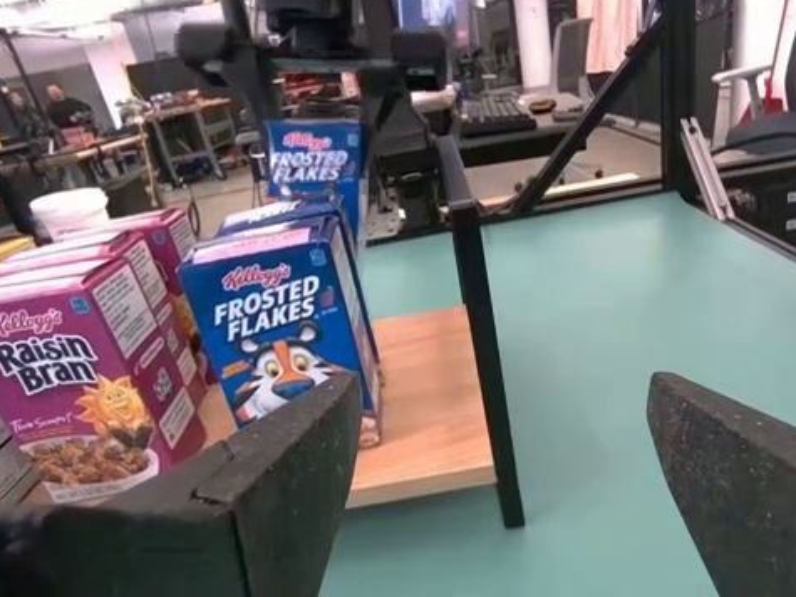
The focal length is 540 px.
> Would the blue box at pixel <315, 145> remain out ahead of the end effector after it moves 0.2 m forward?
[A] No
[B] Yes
B
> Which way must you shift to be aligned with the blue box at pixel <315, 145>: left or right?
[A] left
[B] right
A
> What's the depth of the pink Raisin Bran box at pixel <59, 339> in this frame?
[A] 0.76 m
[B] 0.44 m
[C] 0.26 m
C
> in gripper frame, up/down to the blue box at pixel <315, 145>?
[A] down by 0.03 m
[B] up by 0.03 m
B
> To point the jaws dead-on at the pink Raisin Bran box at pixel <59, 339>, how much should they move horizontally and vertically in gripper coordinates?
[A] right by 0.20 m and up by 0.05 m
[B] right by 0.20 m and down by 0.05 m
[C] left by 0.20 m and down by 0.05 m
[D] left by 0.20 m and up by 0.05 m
C
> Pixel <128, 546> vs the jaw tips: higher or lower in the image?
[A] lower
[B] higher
A
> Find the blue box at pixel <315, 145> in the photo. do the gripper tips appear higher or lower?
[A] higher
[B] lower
B
